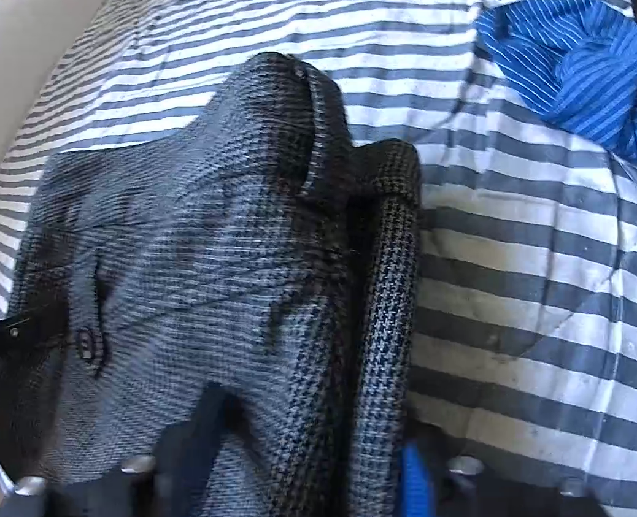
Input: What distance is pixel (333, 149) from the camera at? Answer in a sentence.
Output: Measured from the camera, pixel (333, 149) is 11.1 centimetres away.
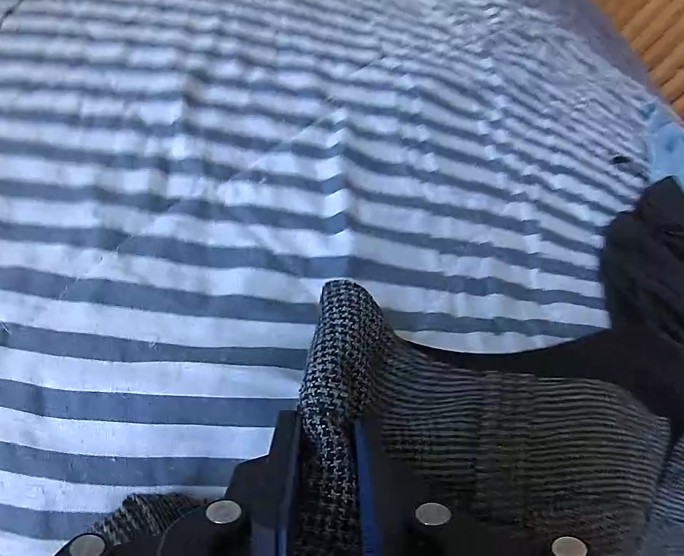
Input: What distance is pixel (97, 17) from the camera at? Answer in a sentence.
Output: Measured from the camera, pixel (97, 17) is 19.2 centimetres away.
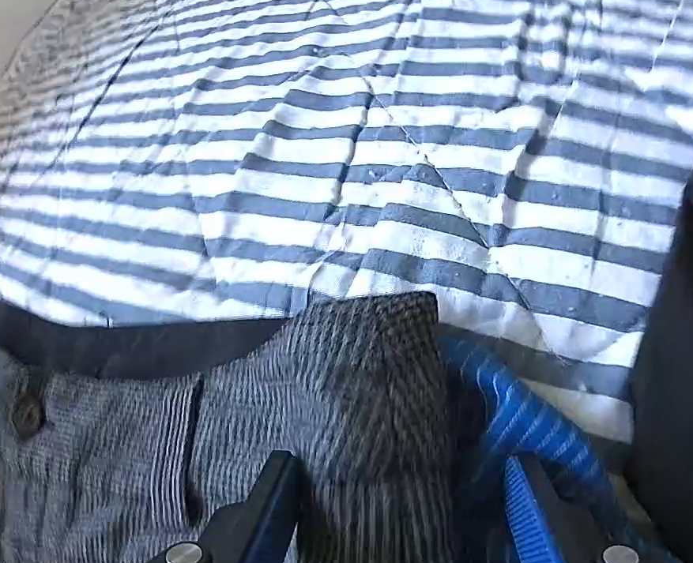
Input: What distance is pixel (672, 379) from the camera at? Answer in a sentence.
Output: Measured from the camera, pixel (672, 379) is 11.0 centimetres away.
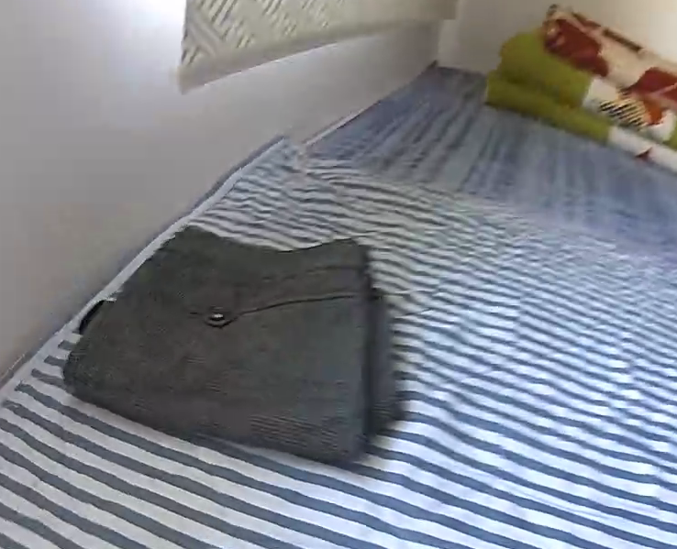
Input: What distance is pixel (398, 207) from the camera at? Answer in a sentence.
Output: Measured from the camera, pixel (398, 207) is 83.9 centimetres away.
